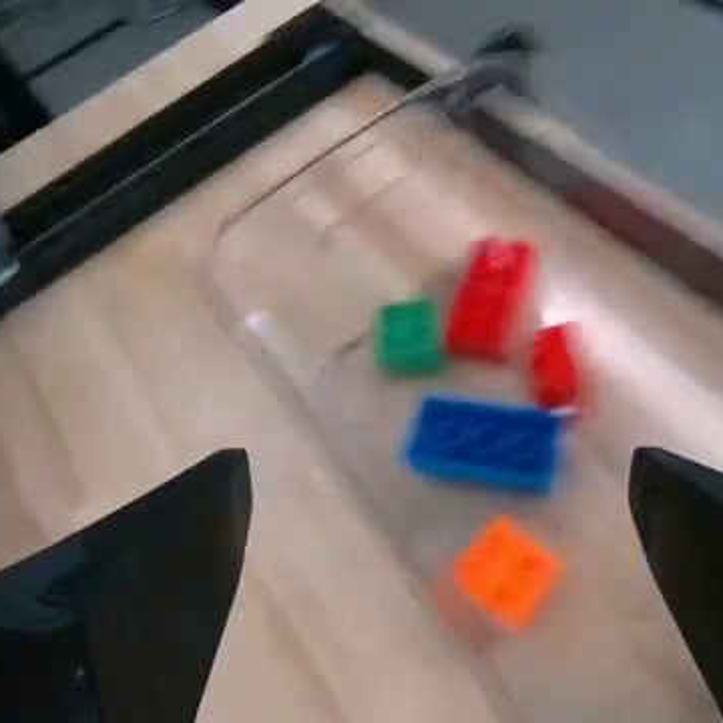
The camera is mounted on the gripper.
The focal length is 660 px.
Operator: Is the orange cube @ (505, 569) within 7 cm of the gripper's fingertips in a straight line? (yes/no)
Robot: no
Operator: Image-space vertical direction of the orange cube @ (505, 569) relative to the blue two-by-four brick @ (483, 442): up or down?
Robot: down
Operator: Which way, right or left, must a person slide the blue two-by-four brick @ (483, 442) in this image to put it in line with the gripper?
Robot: left
